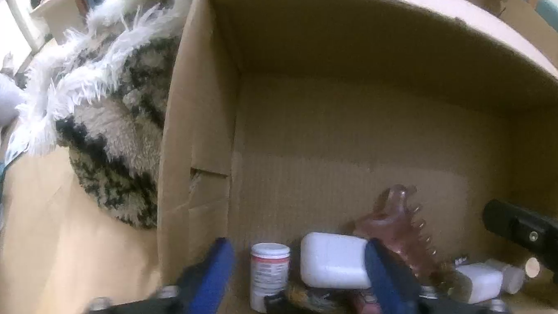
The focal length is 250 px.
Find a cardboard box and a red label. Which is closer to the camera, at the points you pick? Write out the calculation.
Cardboard box: pixel (202, 125), depth ~ 11.5 cm
Red label: pixel (269, 275), depth ~ 15.8 cm
Depths: 11.5 < 15.8
Answer: cardboard box
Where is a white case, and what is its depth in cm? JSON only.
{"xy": [334, 260], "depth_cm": 15.7}
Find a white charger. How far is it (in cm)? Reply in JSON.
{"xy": [482, 280], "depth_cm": 15.4}
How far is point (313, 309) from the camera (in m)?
0.15
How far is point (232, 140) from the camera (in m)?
0.18
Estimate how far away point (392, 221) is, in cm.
18.5
